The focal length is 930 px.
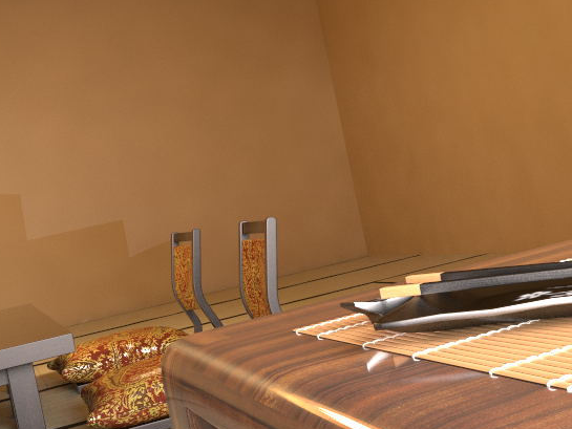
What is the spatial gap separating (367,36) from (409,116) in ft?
2.59

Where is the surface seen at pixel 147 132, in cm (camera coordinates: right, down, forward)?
(-106, -63, 719)

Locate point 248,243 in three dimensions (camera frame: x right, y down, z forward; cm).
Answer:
(-13, 10, 319)

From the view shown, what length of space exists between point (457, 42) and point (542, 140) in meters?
0.98

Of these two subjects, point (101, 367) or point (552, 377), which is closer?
point (552, 377)

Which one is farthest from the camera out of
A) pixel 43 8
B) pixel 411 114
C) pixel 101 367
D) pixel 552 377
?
pixel 43 8

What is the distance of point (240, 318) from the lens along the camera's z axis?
5139 mm

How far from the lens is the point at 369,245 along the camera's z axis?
7.62 meters

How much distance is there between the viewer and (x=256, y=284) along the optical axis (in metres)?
3.11

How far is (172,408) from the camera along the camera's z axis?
675 millimetres

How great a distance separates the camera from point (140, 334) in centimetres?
392

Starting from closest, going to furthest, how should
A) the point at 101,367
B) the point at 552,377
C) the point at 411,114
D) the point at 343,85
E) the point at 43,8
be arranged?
the point at 552,377 < the point at 101,367 < the point at 411,114 < the point at 43,8 < the point at 343,85

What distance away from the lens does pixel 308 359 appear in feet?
1.60

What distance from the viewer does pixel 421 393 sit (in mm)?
359

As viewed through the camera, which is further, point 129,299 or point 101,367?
point 129,299

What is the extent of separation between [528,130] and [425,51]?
1.20 m

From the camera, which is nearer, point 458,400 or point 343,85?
point 458,400

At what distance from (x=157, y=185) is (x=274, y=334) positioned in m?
6.67

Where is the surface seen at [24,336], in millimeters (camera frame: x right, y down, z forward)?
(-737, 344, 2680)

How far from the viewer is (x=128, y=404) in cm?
268

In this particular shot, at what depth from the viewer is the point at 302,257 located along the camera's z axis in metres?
7.53

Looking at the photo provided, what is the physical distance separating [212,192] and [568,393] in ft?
23.1

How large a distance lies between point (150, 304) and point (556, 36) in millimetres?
3764
